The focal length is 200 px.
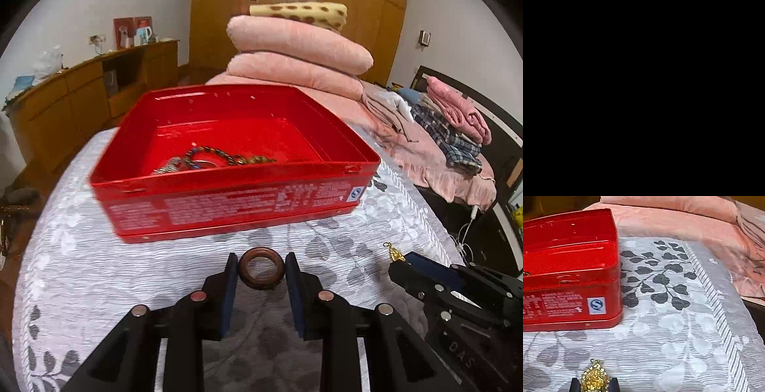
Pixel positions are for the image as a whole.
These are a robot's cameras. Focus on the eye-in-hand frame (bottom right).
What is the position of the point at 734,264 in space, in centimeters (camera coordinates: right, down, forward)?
(33.3, -11.9, 66.1)

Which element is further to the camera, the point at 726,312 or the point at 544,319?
the point at 726,312

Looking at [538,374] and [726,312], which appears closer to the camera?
[538,374]

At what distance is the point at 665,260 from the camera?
31.4 cm

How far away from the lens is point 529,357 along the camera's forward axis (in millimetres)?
154

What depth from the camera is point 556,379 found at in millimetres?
140

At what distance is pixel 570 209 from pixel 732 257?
250.5 centimetres

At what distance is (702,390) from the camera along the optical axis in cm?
14.5

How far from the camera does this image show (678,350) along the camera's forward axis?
0.577ft

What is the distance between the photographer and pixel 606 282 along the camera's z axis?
160 mm

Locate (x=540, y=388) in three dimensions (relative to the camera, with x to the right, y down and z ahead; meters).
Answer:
(-0.084, 0.077, 0.131)

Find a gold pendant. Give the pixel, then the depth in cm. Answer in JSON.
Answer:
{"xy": [595, 381], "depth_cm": 11.0}

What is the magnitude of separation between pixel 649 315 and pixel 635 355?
5.4 centimetres

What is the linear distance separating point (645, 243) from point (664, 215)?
0.468 metres

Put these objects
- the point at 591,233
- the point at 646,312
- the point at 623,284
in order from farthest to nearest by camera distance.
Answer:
the point at 591,233 > the point at 623,284 > the point at 646,312

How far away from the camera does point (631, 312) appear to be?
213mm

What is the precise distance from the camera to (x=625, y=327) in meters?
0.194

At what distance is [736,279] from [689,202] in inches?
14.61

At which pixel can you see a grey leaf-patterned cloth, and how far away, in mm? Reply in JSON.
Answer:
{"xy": [673, 326], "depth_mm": 200}
